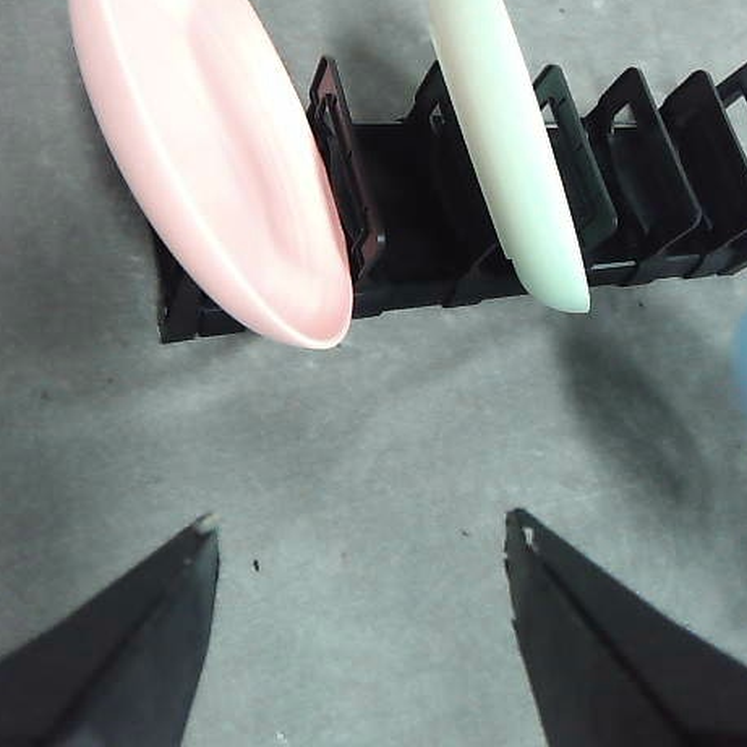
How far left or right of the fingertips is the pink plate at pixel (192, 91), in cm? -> Just about 8 centimetres to the left.
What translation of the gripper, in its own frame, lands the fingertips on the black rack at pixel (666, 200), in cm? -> The move is 18 centimetres to the right, 0 centimetres up and 35 centimetres forward.
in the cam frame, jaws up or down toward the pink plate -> Should be up.
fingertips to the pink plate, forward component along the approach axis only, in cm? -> Around 24 centimetres forward.
